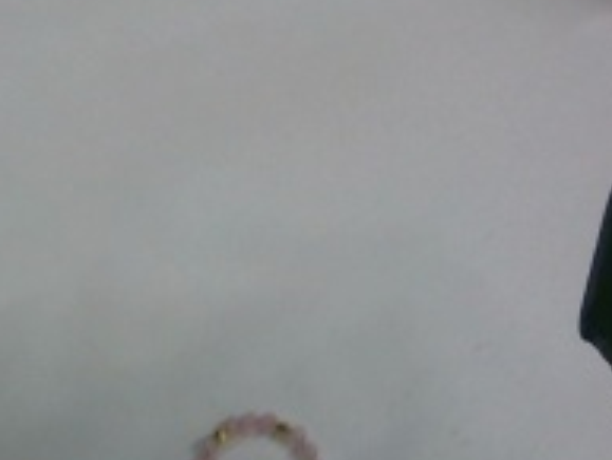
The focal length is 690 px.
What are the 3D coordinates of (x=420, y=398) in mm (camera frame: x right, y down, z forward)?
(28, 42, 186)

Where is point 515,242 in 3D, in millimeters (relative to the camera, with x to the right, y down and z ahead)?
(63, 3, 228)

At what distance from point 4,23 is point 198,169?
10.8cm

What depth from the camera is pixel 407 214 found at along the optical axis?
0.227m

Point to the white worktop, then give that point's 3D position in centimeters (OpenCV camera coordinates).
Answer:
(182, 115), at (-4.3, -4.0, 23.5)

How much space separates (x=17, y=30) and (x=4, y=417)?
0.521 ft

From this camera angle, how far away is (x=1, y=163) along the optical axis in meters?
0.206

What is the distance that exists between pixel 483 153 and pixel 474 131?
0.037 feet

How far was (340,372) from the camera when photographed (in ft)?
0.608

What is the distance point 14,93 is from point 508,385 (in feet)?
0.593

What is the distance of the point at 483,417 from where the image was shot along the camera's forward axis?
0.187 meters

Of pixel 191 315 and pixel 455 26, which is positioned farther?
pixel 455 26

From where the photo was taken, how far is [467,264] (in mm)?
218

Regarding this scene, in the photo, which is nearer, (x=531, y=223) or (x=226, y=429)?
(x=226, y=429)

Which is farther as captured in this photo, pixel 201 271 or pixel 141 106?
pixel 141 106

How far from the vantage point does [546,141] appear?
10.35 inches

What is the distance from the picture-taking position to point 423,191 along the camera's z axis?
0.234 m

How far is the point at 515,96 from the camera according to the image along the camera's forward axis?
10.94 inches
